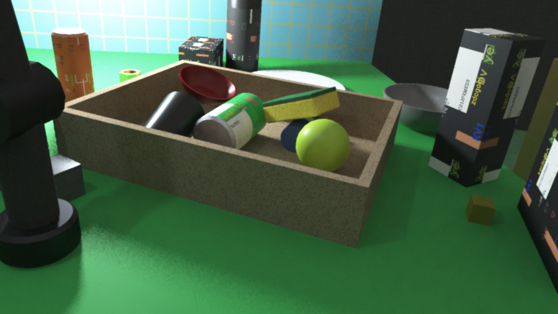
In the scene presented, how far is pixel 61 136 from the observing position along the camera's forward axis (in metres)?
0.55

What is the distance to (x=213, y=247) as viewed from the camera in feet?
1.43

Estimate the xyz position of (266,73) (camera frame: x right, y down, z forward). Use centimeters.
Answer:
(-2.9, -19.1, 97.5)

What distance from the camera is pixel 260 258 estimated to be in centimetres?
42.6

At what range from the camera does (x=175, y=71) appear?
2.476 ft

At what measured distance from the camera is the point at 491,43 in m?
0.53

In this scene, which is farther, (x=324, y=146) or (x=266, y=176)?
(x=324, y=146)

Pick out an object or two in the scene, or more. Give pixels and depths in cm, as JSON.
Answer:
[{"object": "bowl", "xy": [207, 85], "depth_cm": 69.2}, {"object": "nut", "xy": [129, 74], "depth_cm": 86.5}, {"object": "can", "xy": [232, 122], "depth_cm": 57.7}, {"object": "box", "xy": [484, 103], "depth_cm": 54.7}]

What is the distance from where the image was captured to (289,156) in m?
0.63

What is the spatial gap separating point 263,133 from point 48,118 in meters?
0.37

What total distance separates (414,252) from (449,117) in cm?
23.1

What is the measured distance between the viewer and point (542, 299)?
1.329 feet

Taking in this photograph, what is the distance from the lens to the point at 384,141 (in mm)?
525

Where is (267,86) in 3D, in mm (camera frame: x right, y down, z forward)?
(-20, -121, 734)

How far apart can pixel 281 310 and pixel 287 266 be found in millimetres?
57

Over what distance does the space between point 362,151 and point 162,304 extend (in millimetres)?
403

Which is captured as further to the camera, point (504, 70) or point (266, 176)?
point (504, 70)

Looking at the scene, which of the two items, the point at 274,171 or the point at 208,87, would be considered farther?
the point at 208,87
